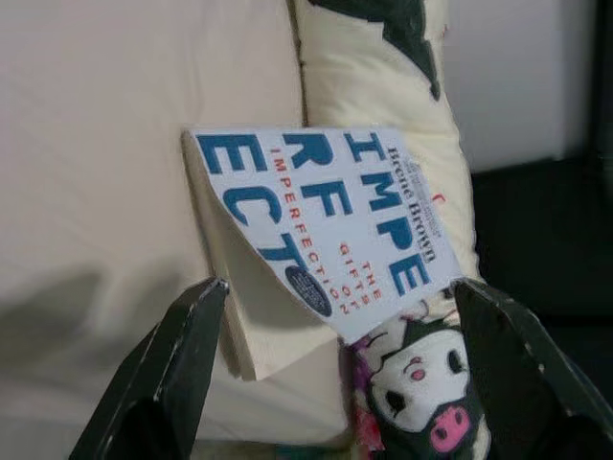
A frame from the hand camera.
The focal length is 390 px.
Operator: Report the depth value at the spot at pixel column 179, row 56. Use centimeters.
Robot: It's roughly 21.6 centimeters from the lens.
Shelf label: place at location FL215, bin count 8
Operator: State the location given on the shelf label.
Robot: The location on the label is FL215.
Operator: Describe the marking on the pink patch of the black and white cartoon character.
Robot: A small skull-like face
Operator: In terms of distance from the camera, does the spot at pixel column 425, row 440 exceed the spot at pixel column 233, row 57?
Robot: yep
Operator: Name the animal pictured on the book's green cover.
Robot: The cover is white, with lettering and no animal
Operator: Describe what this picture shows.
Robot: A paperback with a curled white cover lies on a cream surface beside a pillow and a black and white cartoon character, with two dark gripper fingers in the foreground.
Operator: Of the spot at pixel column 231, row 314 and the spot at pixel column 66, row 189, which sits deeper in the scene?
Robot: the spot at pixel column 231, row 314
